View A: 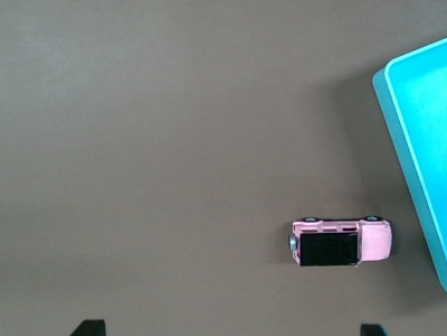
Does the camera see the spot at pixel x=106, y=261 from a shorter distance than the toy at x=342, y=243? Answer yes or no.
No
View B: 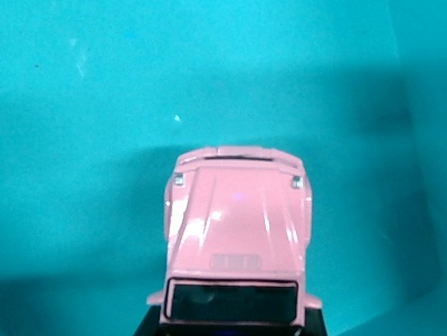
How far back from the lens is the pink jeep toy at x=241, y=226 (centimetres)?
14.5 cm
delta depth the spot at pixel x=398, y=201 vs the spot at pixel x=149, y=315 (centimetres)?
6.7 cm
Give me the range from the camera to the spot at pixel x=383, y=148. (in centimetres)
20.7 cm
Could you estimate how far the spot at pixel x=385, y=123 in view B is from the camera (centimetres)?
20.4 cm
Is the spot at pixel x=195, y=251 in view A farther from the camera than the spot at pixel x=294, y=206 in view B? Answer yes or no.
Yes
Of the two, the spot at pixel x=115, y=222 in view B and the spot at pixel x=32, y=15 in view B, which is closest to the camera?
The spot at pixel x=32, y=15 in view B
